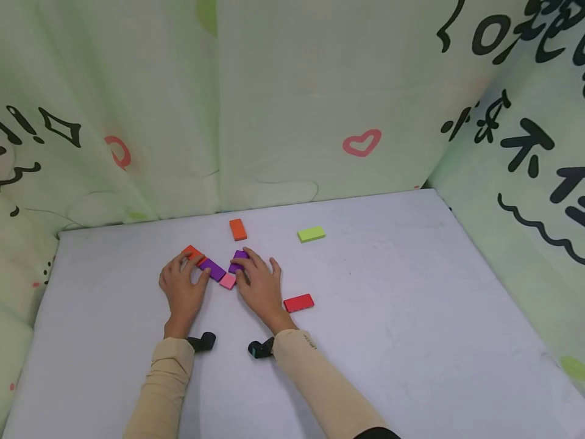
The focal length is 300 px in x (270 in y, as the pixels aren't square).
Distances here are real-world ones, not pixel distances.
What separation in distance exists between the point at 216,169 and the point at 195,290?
0.29m

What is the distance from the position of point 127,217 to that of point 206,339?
0.38 metres

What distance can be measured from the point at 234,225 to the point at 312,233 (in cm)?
19.3

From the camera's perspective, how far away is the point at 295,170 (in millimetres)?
700

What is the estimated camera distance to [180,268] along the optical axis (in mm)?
609

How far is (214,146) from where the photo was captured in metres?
0.58

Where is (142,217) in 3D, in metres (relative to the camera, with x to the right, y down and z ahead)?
(-0.373, -0.006, 0.698)

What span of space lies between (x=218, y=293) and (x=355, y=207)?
1.390 ft

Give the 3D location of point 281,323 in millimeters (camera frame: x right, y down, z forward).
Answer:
(-22, 218, 564)

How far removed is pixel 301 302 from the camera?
632mm

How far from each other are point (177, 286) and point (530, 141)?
2.345 ft

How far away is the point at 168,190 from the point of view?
2.125 ft

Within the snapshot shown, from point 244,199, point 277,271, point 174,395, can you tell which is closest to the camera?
point 174,395

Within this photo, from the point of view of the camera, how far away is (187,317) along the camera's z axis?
1.779 ft

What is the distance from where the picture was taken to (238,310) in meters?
0.60

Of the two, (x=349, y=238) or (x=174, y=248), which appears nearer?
(x=174, y=248)

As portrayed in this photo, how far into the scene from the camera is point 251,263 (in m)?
0.64

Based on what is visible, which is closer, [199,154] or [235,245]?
[199,154]

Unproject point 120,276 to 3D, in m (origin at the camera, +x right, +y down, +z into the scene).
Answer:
(-0.384, 0.142, 0.617)

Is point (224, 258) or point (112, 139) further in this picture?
point (224, 258)

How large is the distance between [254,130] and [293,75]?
13.0 centimetres

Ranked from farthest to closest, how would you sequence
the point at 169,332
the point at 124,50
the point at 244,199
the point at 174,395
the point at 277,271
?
the point at 244,199, the point at 277,271, the point at 169,332, the point at 174,395, the point at 124,50

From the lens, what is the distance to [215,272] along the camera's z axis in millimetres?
650
